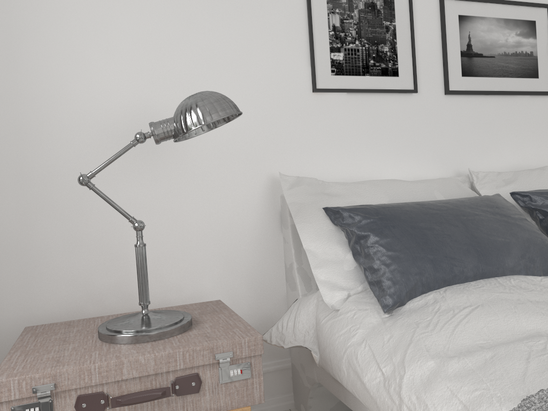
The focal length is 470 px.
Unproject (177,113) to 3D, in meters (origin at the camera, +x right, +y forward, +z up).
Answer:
(-0.28, 1.38, 0.27)

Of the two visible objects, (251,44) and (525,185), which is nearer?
(251,44)

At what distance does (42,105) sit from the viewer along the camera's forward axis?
5.72ft

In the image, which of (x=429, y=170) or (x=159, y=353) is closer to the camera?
(x=159, y=353)

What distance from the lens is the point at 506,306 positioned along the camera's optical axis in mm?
1330

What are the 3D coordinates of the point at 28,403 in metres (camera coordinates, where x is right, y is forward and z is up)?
(-0.56, 1.09, -0.45)

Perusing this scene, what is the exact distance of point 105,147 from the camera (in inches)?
71.4

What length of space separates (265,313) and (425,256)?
0.79 meters

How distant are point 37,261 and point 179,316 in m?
0.68

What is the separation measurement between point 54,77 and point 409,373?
1563mm

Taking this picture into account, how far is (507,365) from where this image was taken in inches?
40.5

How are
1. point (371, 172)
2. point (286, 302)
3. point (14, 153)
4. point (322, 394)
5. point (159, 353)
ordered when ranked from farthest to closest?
point (371, 172) > point (286, 302) > point (322, 394) > point (14, 153) > point (159, 353)

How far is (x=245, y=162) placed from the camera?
6.56ft

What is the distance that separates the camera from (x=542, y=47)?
254cm

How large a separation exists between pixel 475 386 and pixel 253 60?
1.51m

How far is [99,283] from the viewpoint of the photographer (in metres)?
1.81

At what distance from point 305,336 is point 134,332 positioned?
676 millimetres

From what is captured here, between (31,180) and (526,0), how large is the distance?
8.38ft

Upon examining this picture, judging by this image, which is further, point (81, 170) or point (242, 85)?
point (242, 85)

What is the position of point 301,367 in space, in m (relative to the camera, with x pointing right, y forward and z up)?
(0.11, 1.94, -0.66)

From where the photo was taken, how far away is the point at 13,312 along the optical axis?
67.4 inches

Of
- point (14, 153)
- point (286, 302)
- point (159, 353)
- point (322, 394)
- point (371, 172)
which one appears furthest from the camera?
point (371, 172)

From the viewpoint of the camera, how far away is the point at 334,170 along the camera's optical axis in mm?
2137
